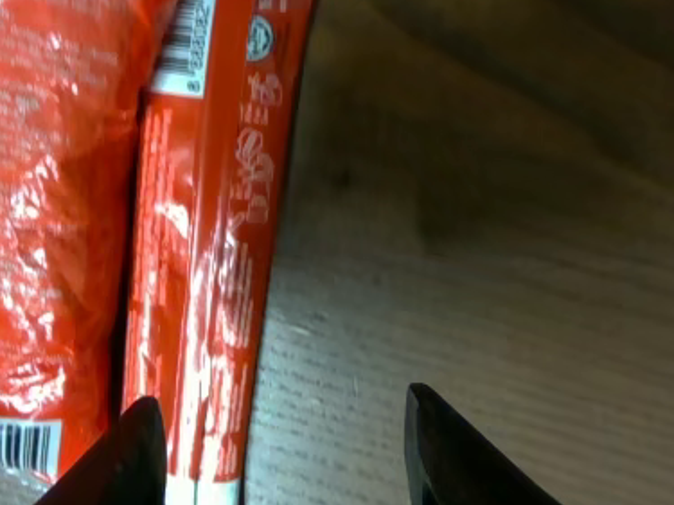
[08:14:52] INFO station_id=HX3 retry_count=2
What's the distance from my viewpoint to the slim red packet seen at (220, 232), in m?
Approx. 0.108 metres.
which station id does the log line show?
the station id is HX3.
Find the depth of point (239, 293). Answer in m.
Approx. 0.115 metres.
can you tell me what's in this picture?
two shiny red packets with printed text and barcodes lie side by side on a wooden surface, with dark gripper fingertips at the bottom.
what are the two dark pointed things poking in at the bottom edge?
the gripper's fingers
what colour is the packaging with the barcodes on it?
red
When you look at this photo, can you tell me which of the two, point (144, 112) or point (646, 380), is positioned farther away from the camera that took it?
Point (646, 380).
